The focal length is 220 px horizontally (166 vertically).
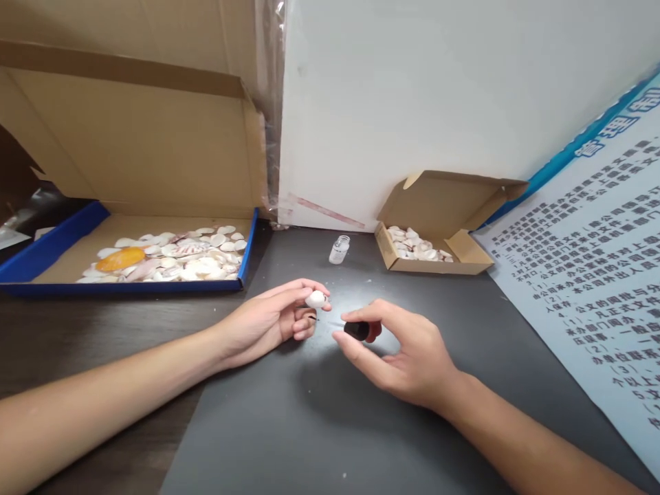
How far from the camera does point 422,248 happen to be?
398mm

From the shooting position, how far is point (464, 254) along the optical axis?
42.1 centimetres

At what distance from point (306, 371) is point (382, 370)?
4.05 inches

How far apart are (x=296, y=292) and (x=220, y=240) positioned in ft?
0.673

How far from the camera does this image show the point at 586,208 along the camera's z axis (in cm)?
28.9

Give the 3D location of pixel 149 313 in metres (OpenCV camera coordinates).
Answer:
(-0.216, 0.104, 0.253)

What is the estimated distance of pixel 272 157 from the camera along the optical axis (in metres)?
0.310

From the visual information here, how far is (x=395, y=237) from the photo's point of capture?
0.396 meters

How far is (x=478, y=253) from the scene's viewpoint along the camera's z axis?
1.306ft

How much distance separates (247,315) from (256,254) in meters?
0.172

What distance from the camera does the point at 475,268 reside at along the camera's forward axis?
1.269 ft

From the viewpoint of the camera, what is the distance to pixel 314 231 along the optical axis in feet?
1.409

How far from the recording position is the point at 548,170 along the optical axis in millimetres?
336

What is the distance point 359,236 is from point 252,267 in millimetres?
220

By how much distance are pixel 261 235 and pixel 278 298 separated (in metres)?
0.215

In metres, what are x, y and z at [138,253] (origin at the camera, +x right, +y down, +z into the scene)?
(-0.269, 0.012, 0.294)

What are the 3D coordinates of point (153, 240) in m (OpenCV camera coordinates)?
(-0.277, -0.014, 0.330)

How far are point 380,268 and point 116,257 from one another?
0.386m
